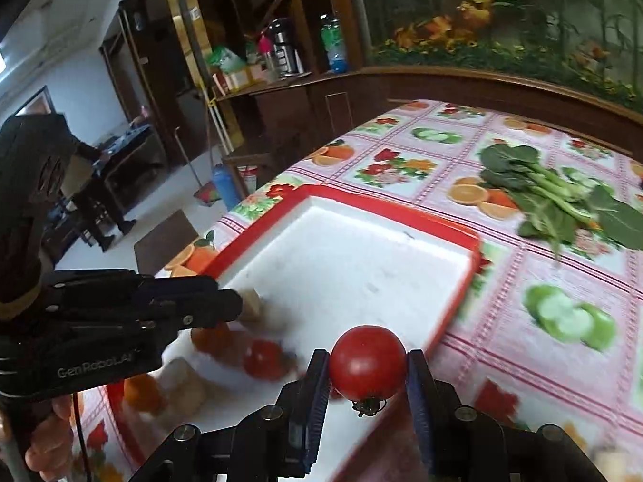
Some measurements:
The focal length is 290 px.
does moving the tomato near 368,359 to the orange near 141,389 mean bringing it closer to the camera or farther from the camera?
Answer: farther
Is the width of the tomato near 368,359 smaller than 1.5 centimeters? (Y/N)
Answer: N
Say right or left: which way should the orange near 141,389 move to be centred horizontally in this photo?
Answer: right
The tomato near 368,359 stays put; if you carried the orange near 141,389 there, would you move it right or left across the image?
Answer: right
